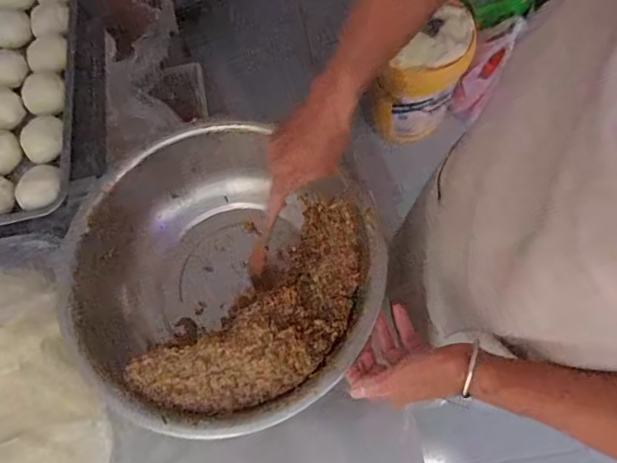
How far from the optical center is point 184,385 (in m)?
0.524

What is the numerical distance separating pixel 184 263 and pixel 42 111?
326 mm

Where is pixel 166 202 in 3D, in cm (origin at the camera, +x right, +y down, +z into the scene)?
(-19.8, -4.0, 65.7)

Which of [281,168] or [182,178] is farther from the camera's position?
[182,178]

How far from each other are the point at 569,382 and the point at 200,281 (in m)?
0.465

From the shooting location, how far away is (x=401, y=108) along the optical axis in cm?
134.4

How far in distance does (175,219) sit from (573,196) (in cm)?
54.5

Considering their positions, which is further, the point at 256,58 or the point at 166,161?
the point at 256,58

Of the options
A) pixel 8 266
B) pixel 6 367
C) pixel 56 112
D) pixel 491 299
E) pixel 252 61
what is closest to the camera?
pixel 491 299

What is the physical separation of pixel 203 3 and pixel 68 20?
2.761 feet

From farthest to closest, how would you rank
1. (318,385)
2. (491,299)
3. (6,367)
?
(6,367) → (318,385) → (491,299)

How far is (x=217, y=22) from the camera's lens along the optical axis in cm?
156.7

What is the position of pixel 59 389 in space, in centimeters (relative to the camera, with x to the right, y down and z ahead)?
(-29.9, 18.9, 56.7)

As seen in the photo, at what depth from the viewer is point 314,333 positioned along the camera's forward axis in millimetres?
550

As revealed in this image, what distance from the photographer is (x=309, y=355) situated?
530 millimetres

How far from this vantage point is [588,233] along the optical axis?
230 millimetres

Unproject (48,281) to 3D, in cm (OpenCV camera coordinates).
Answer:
(-33.9, 6.5, 61.6)

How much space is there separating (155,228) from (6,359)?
234 mm

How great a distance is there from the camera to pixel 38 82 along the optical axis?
28.98 inches

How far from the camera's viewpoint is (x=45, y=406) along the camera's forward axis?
550 millimetres

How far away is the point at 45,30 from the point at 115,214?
376 mm

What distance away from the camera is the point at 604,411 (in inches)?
14.65

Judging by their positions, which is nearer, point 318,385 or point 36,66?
point 318,385
